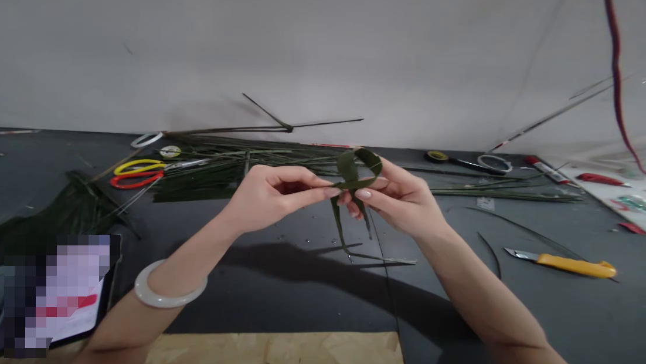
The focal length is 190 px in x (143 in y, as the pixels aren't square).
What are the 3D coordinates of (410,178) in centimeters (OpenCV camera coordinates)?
(7.8, -0.3, 18.4)

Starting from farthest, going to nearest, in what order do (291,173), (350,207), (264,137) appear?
1. (264,137)
2. (350,207)
3. (291,173)

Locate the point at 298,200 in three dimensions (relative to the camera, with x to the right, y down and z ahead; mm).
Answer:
(-22, 22, 158)

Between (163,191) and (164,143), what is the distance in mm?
252

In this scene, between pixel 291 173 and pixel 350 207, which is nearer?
pixel 291 173

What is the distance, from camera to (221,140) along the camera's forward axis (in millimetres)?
498

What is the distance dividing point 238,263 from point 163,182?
288 millimetres

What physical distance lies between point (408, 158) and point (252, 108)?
47.8cm

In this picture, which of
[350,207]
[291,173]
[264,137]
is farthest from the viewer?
[264,137]

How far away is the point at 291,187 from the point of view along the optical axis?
7.88 inches

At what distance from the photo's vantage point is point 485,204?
19.72 inches

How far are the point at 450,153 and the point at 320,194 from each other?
639 mm

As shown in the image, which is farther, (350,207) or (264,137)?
(264,137)

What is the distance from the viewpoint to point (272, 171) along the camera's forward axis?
0.16m

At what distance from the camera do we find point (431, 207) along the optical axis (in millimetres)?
187

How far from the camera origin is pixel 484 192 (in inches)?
20.81

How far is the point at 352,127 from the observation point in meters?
0.55

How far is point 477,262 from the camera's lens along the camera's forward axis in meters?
0.21

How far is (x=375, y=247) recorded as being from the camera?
0.35m

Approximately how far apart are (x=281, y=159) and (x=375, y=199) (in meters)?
0.35

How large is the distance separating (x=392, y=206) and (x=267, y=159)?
1.216ft

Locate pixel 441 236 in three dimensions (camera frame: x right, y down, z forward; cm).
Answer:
(11.2, 7.0, 19.1)
